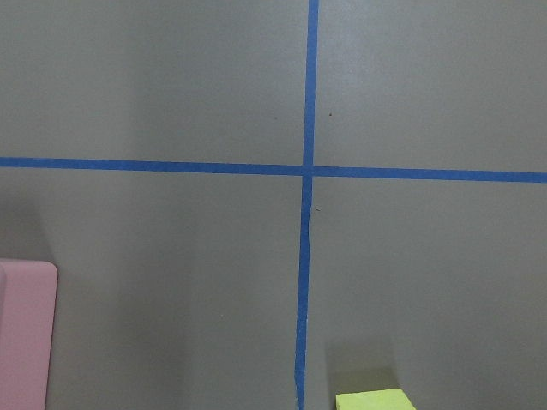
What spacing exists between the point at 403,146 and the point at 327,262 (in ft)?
0.447

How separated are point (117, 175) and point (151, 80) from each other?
0.102 meters

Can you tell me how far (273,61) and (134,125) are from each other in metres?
0.153

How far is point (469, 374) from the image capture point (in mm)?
371

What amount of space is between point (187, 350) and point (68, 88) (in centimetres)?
28.6

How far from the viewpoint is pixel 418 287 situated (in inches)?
14.87

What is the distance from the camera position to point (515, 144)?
1.263ft

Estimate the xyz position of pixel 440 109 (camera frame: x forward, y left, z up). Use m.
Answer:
(0.389, -0.164, 0.094)

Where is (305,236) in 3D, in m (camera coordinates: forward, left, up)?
(0.383, -0.031, -0.030)

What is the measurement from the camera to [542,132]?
1.264 feet

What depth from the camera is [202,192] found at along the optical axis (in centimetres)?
38.9

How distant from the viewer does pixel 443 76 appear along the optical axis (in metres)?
0.391

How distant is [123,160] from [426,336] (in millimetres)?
339

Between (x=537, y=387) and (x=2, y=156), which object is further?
(x=2, y=156)

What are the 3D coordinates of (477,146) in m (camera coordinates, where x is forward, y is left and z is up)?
(0.386, -0.199, 0.057)

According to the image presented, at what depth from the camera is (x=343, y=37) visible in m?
0.395

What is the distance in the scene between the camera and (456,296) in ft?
1.235

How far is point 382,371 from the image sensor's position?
14.69 inches

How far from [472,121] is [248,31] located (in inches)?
9.45
